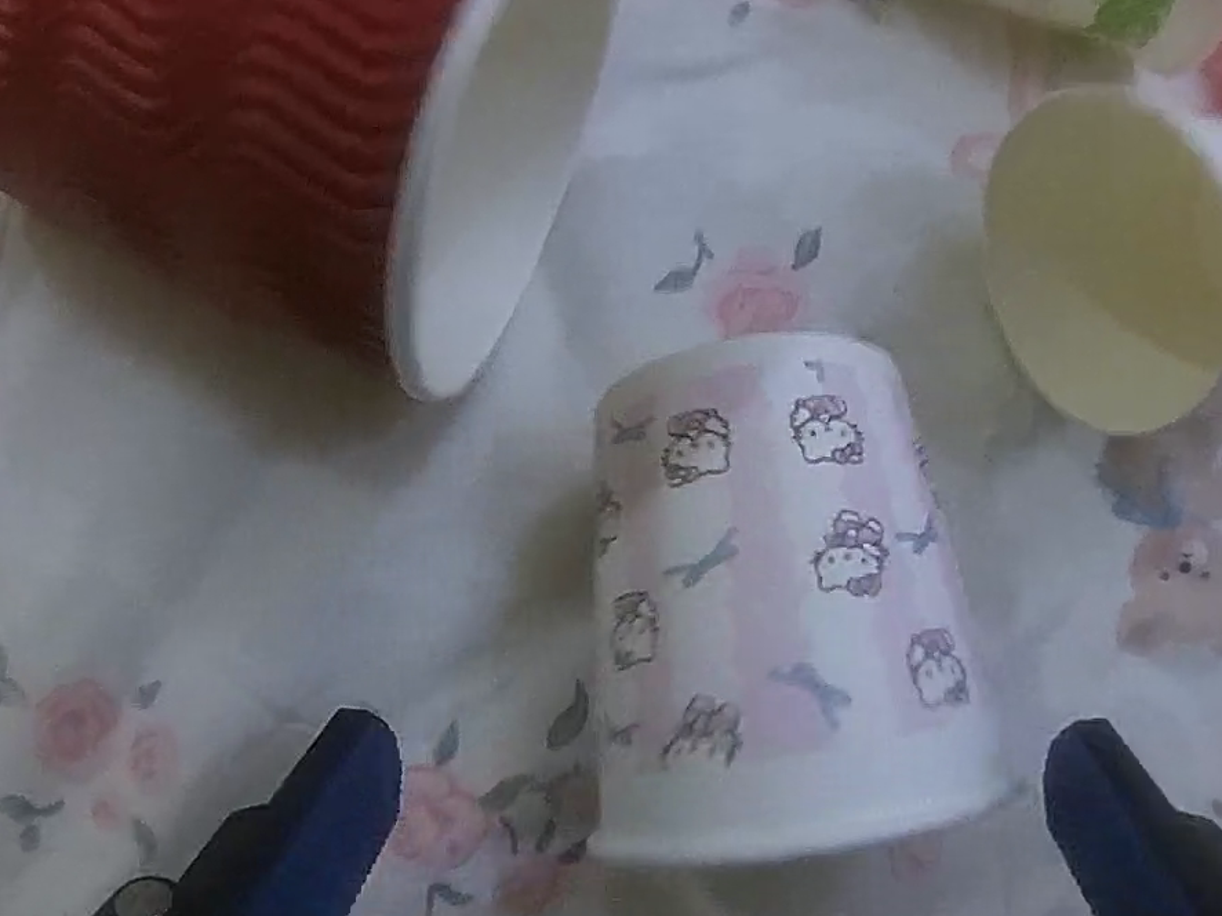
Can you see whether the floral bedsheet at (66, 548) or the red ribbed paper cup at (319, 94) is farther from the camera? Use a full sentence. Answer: Of the two, the floral bedsheet at (66, 548) and the red ribbed paper cup at (319, 94), the farther is the floral bedsheet.
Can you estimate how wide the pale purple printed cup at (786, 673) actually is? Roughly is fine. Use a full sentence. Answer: For the pale purple printed cup at (786, 673), the width is 5 cm.
